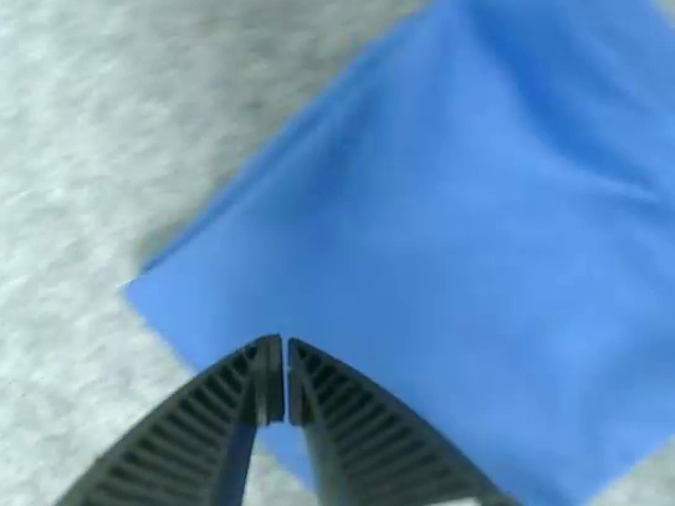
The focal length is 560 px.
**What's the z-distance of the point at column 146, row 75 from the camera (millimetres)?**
~188 mm

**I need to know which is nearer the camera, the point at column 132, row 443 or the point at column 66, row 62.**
the point at column 132, row 443

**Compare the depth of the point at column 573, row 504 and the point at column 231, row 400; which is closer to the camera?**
the point at column 231, row 400

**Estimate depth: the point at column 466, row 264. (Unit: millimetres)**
~187 mm

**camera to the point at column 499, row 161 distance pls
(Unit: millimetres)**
~179 mm

